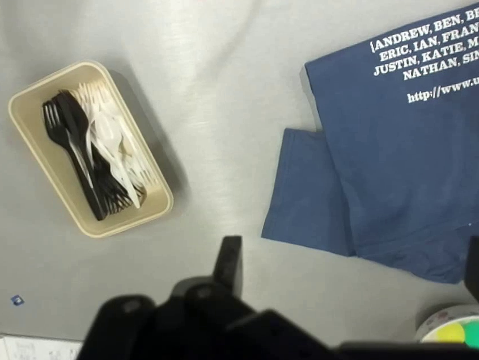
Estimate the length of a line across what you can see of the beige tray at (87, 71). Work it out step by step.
Actual size ≈ 22.2 cm
Edge pixels: (49, 75), (131, 227)
Apparent size = √((131 − 49)² + (227 − 75)²) = 173 px
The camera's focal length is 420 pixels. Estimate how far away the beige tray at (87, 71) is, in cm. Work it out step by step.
Depth = focal length × actual size ÷ apparent size = 420 × 22.2 ÷ 173 = 53.9 cm
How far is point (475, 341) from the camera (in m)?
0.607
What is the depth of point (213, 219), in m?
0.629
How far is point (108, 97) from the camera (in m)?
0.555
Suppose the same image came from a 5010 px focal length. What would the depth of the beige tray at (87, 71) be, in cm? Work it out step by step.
Depth = focal length × actual size ÷ apparent size = 5010 × 22.2 ÷ 173 = 642.9 cm
